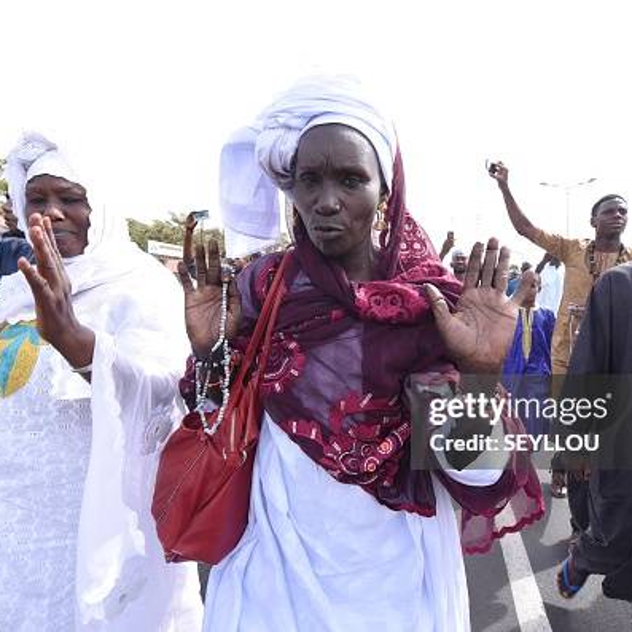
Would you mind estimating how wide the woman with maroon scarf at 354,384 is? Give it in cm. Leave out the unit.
49.6
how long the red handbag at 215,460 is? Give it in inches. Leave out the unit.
20.6
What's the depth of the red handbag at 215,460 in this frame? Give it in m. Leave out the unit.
1.059
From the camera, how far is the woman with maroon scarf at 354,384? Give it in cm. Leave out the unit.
104.5
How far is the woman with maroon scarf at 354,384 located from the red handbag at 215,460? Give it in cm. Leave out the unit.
25.5
